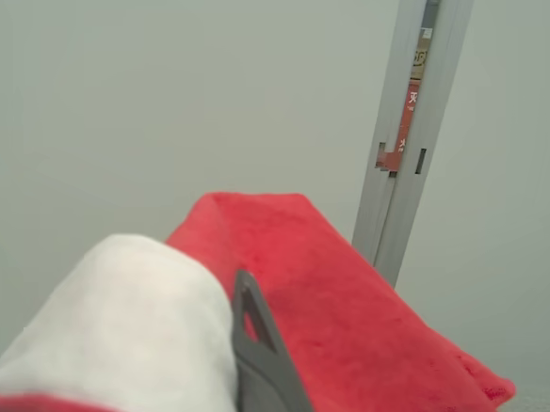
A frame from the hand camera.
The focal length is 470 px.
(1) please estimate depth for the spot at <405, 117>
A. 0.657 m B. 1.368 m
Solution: A
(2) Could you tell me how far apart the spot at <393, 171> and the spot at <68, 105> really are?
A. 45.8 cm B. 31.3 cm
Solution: A
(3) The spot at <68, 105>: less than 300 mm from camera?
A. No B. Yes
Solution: A
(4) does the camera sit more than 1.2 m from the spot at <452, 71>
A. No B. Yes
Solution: A
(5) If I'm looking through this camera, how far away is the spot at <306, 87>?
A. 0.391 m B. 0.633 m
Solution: B
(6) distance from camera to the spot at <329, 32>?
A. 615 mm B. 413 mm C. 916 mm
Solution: A
